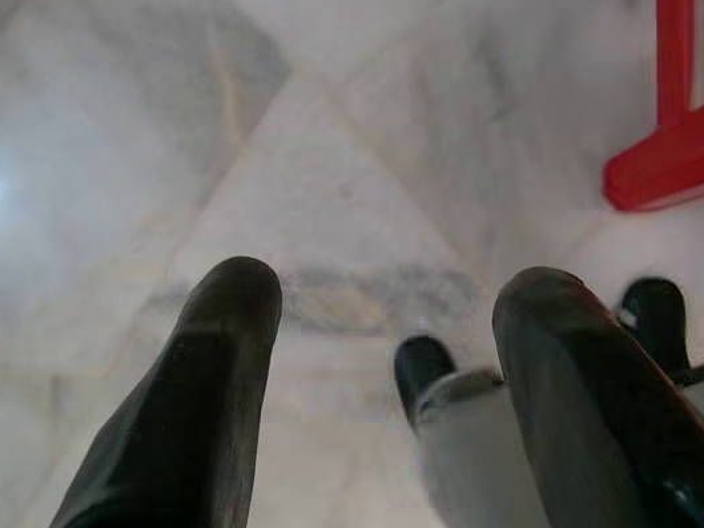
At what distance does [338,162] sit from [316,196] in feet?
0.15

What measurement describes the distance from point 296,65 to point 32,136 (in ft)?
1.07

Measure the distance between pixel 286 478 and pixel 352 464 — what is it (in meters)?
0.08

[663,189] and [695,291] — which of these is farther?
[695,291]

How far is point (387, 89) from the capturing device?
630 millimetres

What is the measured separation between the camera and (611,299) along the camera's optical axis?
0.62 m

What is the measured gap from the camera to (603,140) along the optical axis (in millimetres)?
619

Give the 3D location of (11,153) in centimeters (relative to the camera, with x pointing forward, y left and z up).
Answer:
(64.4, 40.8, 13.2)

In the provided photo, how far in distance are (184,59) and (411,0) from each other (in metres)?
0.27

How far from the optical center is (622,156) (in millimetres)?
578

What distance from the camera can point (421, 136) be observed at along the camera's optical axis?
62.8 centimetres

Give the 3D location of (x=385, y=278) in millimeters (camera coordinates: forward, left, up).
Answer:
(625, -38, -17)

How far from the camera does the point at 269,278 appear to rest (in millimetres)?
105

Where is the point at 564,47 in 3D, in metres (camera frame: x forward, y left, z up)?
(0.623, -0.244, 0.249)

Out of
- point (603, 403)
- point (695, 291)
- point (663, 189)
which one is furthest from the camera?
point (695, 291)

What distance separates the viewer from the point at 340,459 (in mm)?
626

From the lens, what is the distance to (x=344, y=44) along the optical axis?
0.63 m

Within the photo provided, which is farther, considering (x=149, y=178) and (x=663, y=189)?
(x=149, y=178)

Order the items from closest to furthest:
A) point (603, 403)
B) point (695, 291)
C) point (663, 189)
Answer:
point (603, 403)
point (663, 189)
point (695, 291)

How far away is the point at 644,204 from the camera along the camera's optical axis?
0.56 metres

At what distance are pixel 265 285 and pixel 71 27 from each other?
0.69 m

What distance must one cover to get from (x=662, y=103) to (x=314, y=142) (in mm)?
355

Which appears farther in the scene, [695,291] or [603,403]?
[695,291]
